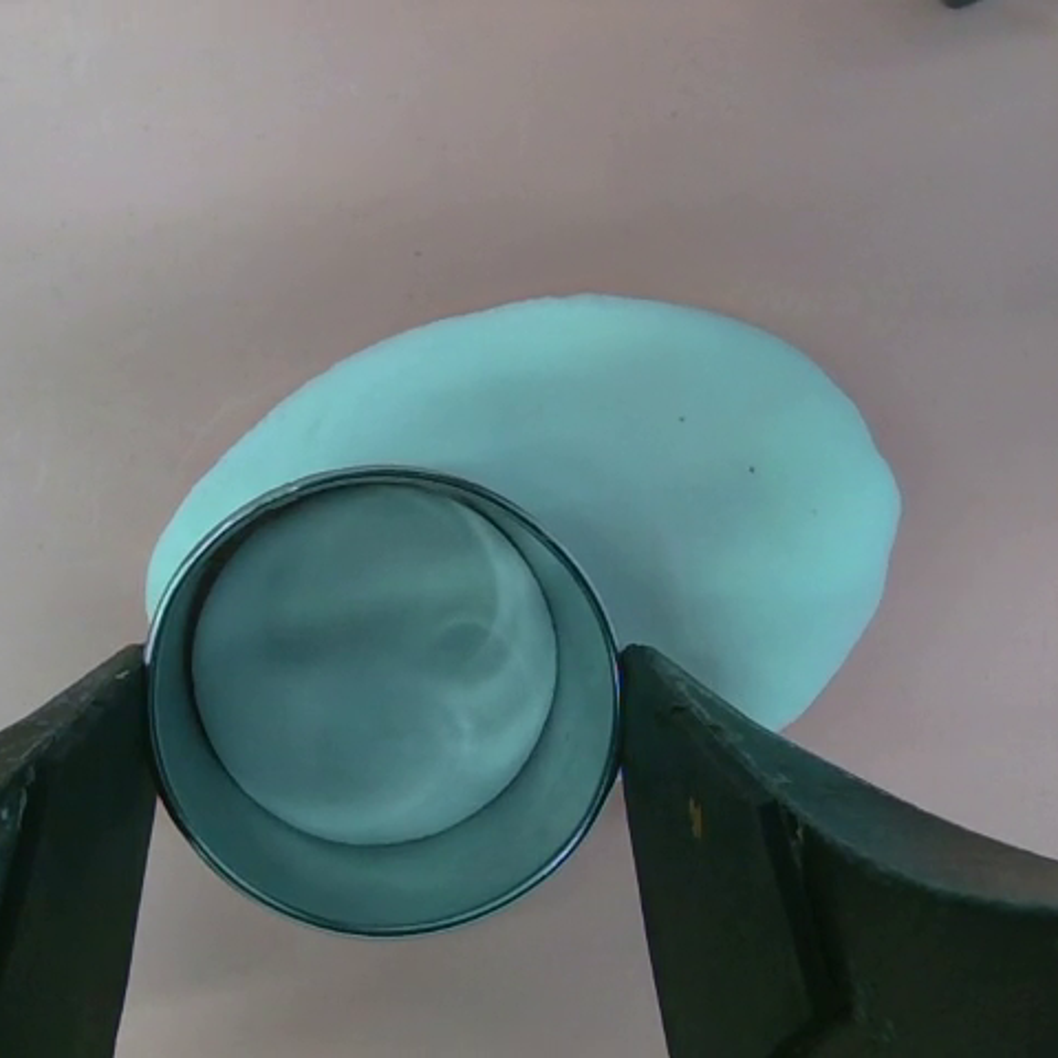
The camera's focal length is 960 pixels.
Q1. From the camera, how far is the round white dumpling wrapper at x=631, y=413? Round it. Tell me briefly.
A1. Close to 6 inches.

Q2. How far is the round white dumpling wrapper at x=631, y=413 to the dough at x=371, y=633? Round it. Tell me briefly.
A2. Roughly 2 inches in a straight line.

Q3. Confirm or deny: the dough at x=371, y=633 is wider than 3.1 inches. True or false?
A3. false

